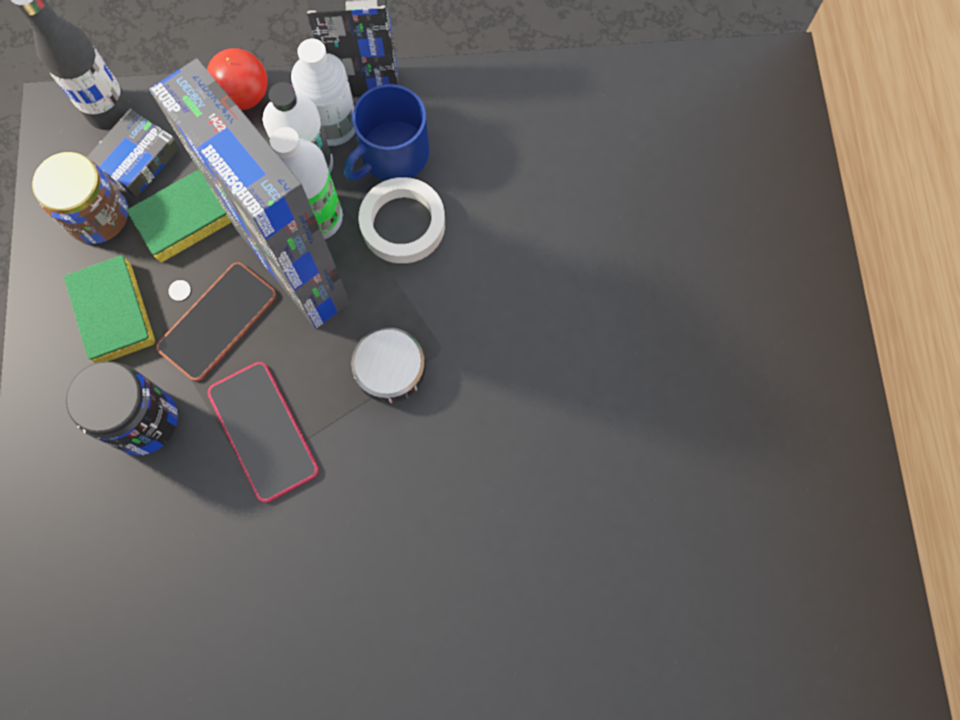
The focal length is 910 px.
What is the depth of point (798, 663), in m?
0.999
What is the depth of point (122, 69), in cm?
210.3
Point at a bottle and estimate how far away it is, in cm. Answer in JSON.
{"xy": [325, 90], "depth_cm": 106.6}
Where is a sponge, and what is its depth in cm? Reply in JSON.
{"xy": [178, 216], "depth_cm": 111.7}
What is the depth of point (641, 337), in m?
1.104
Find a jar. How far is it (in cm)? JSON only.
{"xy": [121, 408], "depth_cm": 95.5}
